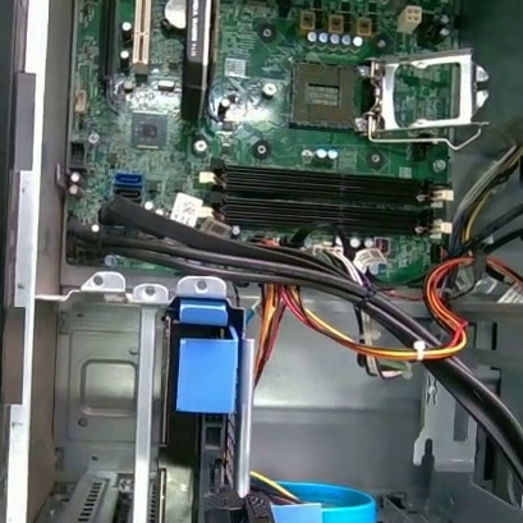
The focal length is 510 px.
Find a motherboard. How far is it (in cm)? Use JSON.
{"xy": [220, 114], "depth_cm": 31.8}
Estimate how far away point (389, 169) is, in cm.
32.9
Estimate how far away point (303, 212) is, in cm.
31.8
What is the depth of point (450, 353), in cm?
24.6
